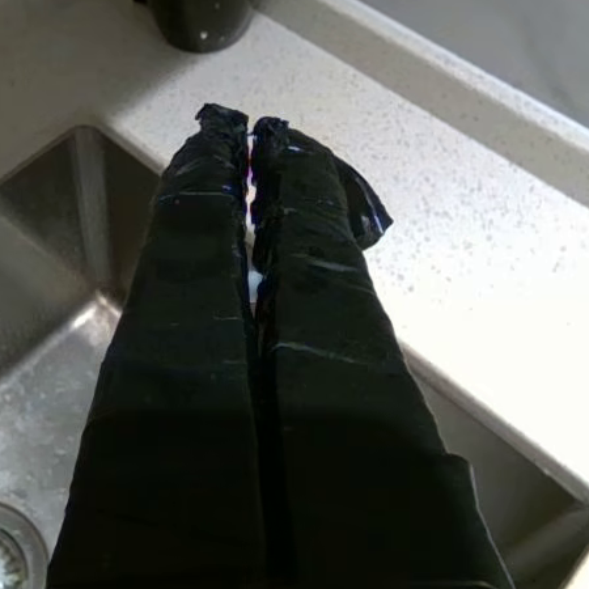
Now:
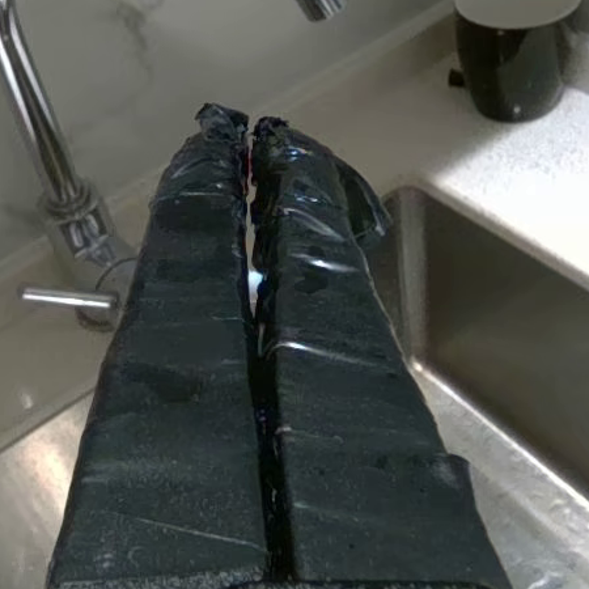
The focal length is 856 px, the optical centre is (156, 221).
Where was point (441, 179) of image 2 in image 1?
[120, 121]
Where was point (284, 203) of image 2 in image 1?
on the gripper
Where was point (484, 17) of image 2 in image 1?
out of view
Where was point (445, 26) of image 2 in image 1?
out of view
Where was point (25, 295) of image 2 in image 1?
out of view
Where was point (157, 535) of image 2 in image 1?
on the gripper
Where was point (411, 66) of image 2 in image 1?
out of view
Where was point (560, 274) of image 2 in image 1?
hidden
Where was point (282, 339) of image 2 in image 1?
on the gripper
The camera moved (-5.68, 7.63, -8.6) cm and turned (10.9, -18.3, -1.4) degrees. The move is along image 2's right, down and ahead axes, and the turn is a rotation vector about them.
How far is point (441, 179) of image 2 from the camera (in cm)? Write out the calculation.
Match in image 1: (120, 121)
Lens distortion: small
Without the rotation = (120, 121) rotated by (-10.9, 18.3, 1.4) degrees = (401, 288)
Shift in y = 288 - 179 = 109 px
Pixels from centre = 288 - 221 = 67 px
Depth = (focal length × move down - pixels from centre × move ahead) / shift = (856 × 7.63 - 67 × (-8.6)) / 109 = (6531.28 - (-576.2)) / 109 = 7107.48 / 109 = 65.2 cm
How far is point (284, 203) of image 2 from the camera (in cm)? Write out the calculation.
Match in image 1: it moves with the camera, so can't triangulate
Depth ≈ 11.0 cm
